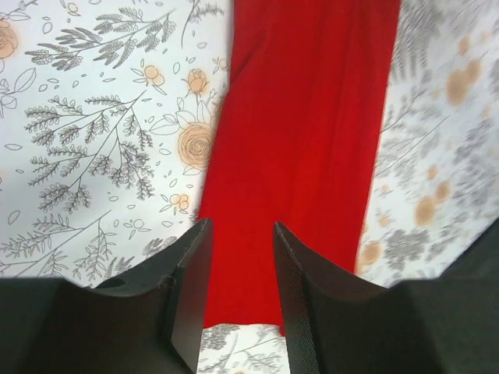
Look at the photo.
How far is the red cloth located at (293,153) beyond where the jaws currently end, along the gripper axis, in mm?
145

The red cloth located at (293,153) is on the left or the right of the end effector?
right

